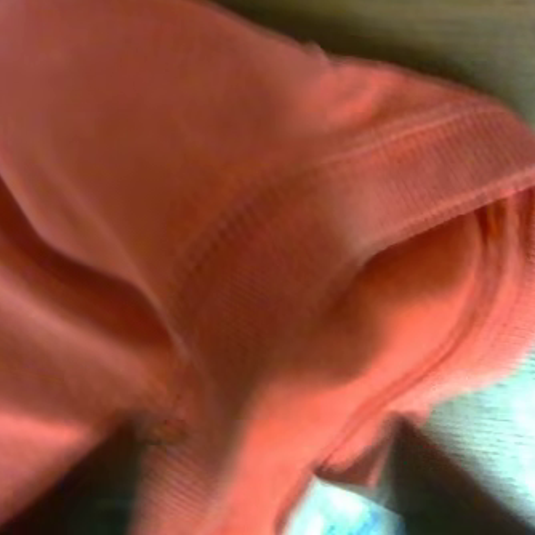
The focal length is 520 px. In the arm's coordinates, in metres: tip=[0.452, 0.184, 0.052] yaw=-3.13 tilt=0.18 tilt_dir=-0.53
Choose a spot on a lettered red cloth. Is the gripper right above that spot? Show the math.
Lettered red cloth: at (125, 213)
Going straight down, the gripper lands at: (297, 300)
Error right in the image ~ -0.032 m
Error up in the image ~ 0.035 m
Image right, in the arm's axes = (cos(yaw), sin(yaw)) = (cos(-3.13), sin(-3.13)) = (-1.000, -0.012)
Image up, in the arm's axes = (-sin(yaw), cos(yaw)) = (0.012, -1.000)
Move = error right * image right + error up * image up = -0.032 * (-1.000, -0.012) + 0.035 * (0.012, -1.000) = (0.032, -0.035) m
Target = tip + move = (0.452, 0.184) + (0.032, -0.035) = (0.484, 0.149) m
Length of the move = sqrt(0.032**2 + (-0.035)**2) = 0.047 m
Lined up (within 0.02 m)? 0.047 >= 0.02, so no
